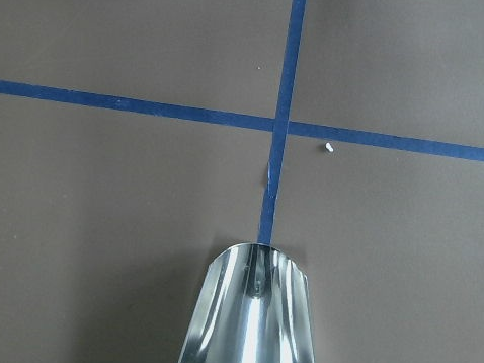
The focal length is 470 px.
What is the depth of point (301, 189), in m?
0.351
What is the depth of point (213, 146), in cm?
35.2
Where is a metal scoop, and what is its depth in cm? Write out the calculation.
Pixel: (249, 331)
Edges: (194, 310), (308, 310)
Span in the image = 308 - 194 = 114 px
Actual span ≈ 8.1 cm
Depth = focal length * actual span / span in the image = 470 * 8.1 / 114 = 33.4 cm
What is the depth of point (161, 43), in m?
0.354
